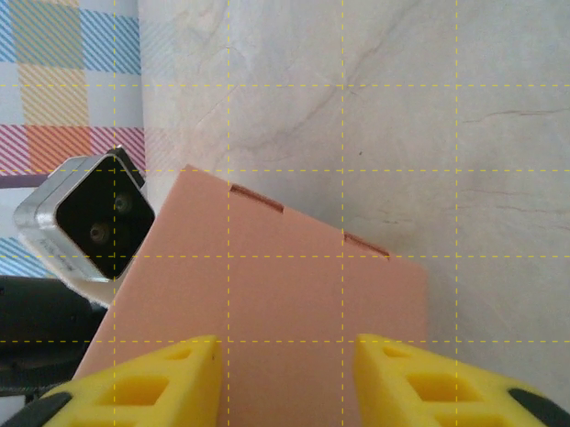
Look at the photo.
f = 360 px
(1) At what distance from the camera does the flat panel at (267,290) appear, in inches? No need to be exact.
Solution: 4 inches
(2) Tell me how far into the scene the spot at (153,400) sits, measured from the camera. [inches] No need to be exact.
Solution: 3 inches
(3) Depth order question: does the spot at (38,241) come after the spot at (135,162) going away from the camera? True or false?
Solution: False
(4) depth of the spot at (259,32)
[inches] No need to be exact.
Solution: 10 inches
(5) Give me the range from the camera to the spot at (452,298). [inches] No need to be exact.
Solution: 6 inches
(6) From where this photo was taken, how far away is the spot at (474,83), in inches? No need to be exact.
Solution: 5 inches
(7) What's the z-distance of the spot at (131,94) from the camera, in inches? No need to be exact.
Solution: 24 inches
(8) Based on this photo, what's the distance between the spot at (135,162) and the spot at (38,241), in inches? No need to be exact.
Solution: 21 inches
